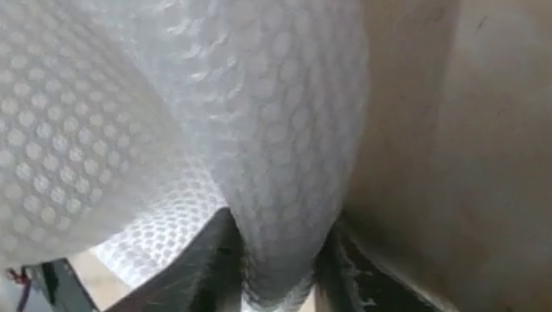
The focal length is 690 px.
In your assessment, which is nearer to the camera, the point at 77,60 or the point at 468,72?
the point at 468,72

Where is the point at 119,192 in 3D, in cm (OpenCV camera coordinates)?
(-3.5, 0.8, 15.7)

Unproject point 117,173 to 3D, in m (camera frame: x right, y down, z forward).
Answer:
(-0.034, 0.004, 0.153)

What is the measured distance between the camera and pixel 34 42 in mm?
134

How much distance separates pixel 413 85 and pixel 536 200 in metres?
0.03

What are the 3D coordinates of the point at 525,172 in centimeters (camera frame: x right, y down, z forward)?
(3.6, 0.2, 9.9)

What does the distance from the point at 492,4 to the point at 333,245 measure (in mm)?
50

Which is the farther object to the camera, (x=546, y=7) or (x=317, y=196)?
(x=317, y=196)

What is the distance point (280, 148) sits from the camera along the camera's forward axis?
0.12m

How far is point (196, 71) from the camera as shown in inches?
4.34

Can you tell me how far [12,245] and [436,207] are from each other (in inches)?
3.81

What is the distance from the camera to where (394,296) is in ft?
0.31

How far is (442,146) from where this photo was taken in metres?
0.11

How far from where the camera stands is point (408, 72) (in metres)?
0.11

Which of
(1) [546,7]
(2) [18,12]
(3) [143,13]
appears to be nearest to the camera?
(1) [546,7]

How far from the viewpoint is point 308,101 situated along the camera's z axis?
114 mm

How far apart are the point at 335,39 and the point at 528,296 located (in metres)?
0.05

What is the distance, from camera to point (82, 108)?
14.3 cm

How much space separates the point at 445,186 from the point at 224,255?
38 mm

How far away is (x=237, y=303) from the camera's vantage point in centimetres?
12.6

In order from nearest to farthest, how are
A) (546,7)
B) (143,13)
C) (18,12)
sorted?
(546,7) → (143,13) → (18,12)

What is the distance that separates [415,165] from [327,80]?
22mm

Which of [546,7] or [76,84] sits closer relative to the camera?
[546,7]
